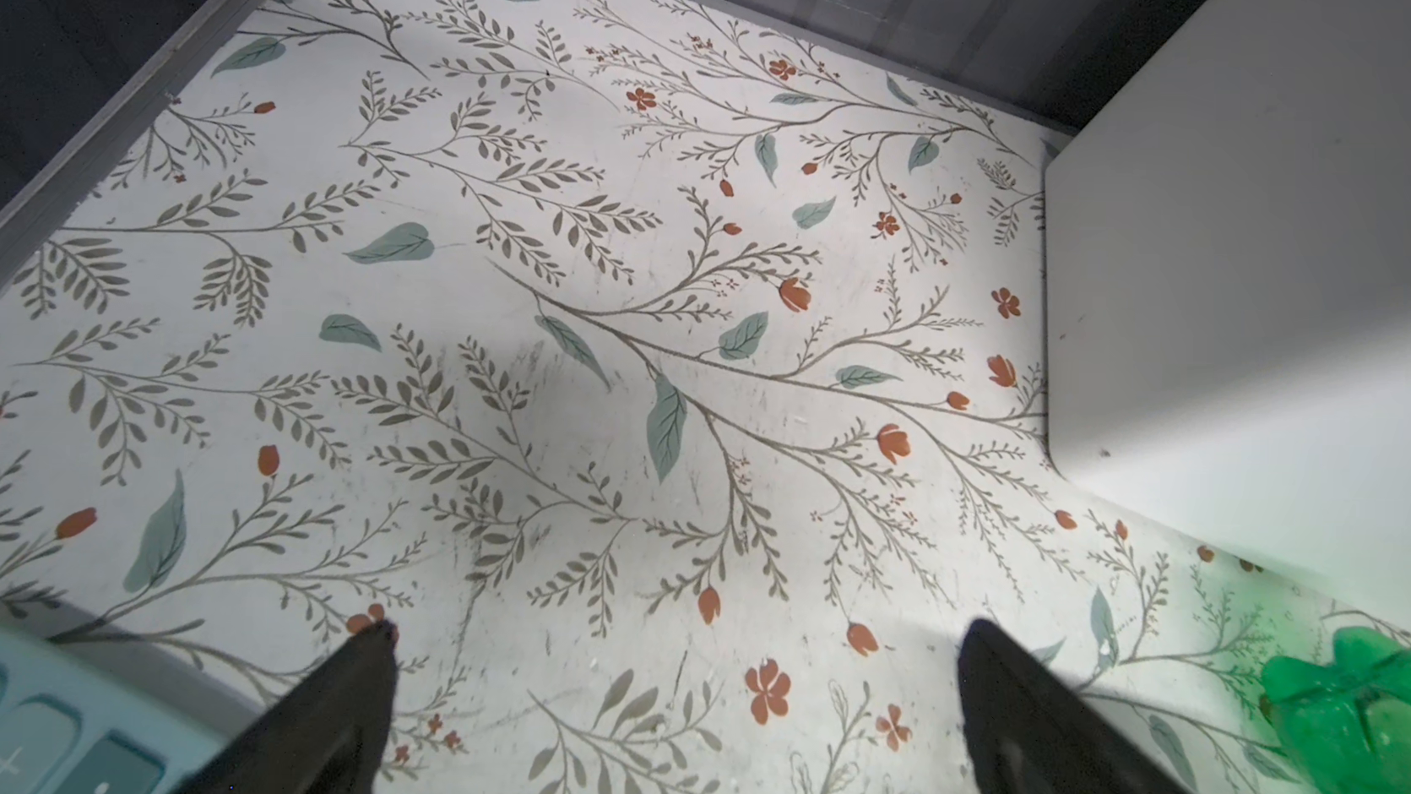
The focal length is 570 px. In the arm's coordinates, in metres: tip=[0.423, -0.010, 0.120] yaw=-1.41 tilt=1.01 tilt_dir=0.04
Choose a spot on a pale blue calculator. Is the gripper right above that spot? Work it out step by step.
Pale blue calculator: pixel (12, 743)
Going straight down, the gripper lands at: (605, 676)
Error right in the image ≈ -0.143 m
Error up in the image ≈ -0.013 m
Image right, in the arm's axes = (cos(yaw), sin(yaw)) = (cos(-1.41), sin(-1.41)) = (0.160, -0.987)
Image up, in the arm's axes = (-sin(yaw), cos(yaw)) = (0.987, 0.160)
Move = error right × image right + error up × image up = -0.143 × (0.160, -0.987) + (-0.013) × (0.987, 0.160) = (-0.036, 0.139) m
Target = tip + move = (0.423, -0.010) + (-0.036, 0.139) = (0.387, 0.129) m
Length of the move = √((-0.036)² + 0.139²) = 0.144 m
Lined up (within 0.02 m)? 0.144 ≥ 0.02, so no
